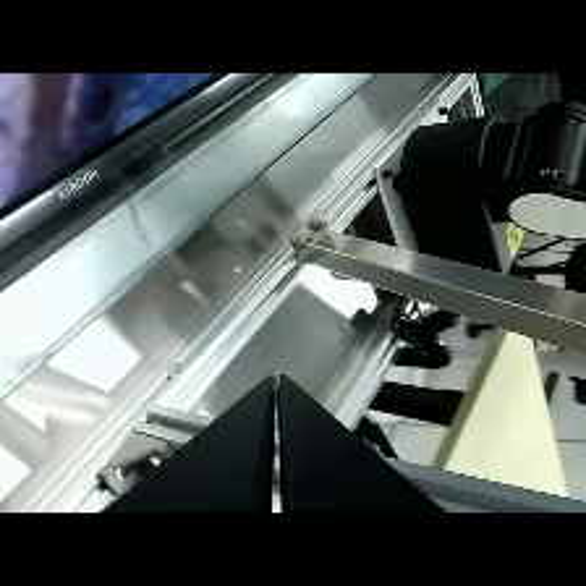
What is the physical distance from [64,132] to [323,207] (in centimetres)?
21.3

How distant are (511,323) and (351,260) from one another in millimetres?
115

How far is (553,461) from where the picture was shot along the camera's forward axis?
0.871m

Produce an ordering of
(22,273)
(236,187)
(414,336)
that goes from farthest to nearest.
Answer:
1. (414,336)
2. (236,187)
3. (22,273)

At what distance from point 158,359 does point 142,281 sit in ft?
0.155

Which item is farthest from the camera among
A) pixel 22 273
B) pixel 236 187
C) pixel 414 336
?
pixel 414 336

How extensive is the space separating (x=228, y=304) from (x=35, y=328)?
131 mm

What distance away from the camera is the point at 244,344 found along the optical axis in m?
0.407

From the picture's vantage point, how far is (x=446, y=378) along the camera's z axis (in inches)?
25.48

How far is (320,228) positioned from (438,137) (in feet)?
0.542

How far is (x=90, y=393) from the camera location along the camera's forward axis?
1.104ft

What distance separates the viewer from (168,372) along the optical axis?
14.56 inches

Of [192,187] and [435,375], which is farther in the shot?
[435,375]

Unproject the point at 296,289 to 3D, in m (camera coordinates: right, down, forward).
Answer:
(0.017, -0.010, 0.455)

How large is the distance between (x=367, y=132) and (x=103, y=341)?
0.315 m

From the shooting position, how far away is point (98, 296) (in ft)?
1.102

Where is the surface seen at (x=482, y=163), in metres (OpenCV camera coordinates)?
(0.172, -0.115, 0.517)

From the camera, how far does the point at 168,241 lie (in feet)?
1.225

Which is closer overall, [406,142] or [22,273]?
[22,273]

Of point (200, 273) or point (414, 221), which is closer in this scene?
point (200, 273)

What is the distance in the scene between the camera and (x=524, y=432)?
0.772 m

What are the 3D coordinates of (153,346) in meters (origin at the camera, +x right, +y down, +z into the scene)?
(-0.070, 0.025, 0.367)

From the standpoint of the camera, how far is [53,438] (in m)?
0.321
